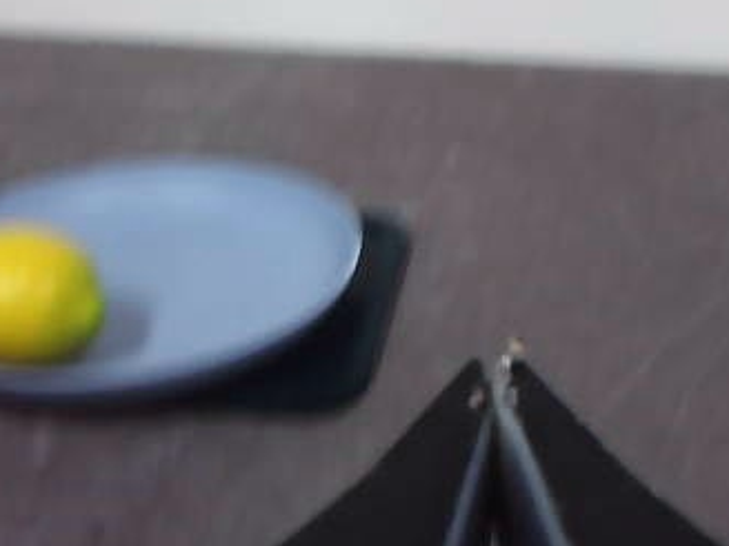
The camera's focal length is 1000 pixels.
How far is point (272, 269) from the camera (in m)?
0.482
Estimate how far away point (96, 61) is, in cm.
75.5
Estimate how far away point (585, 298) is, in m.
0.488
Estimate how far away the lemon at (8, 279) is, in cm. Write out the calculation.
Physical size ≈ 5.7 cm
Endpoints: (8, 223), (8, 365)
Size in the image = 365 - 223 = 142 px
Depth = focal length * physical size / size in the image = 1000 * 5.7 / 142 = 40.1 cm
